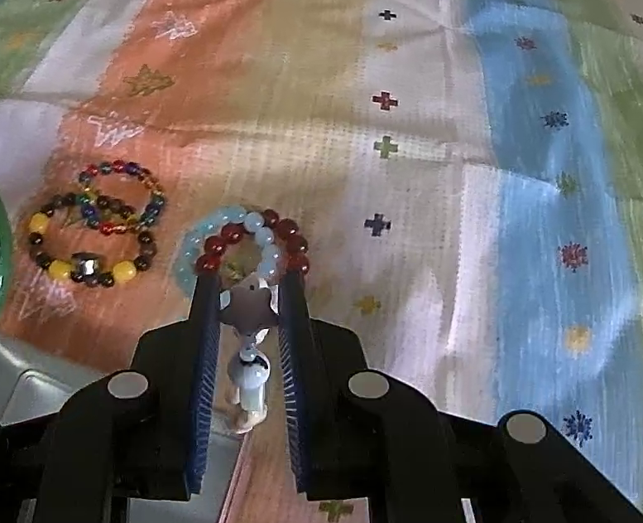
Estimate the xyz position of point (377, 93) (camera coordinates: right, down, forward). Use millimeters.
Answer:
(45, -128, 377)

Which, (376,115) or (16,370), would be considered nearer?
(16,370)

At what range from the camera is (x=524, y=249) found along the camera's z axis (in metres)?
0.32

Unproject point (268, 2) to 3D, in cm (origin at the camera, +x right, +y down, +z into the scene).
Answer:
(-4.6, -24.0, 42.8)

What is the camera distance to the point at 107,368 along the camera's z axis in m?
0.27

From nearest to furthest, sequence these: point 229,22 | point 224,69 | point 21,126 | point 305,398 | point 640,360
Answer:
point 305,398 → point 640,360 → point 21,126 → point 224,69 → point 229,22

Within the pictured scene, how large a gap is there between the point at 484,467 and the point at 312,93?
341 millimetres

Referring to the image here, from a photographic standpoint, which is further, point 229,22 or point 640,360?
point 229,22

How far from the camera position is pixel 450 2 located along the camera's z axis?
45.0cm

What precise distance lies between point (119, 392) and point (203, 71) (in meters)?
0.35

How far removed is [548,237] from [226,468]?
0.25 meters

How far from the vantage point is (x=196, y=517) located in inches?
8.93

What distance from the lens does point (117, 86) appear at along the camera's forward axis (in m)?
0.37

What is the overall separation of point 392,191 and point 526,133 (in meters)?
0.13

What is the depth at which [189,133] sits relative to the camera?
0.34m

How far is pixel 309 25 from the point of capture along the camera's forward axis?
16.31 inches

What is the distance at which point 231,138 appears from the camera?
33.7 centimetres
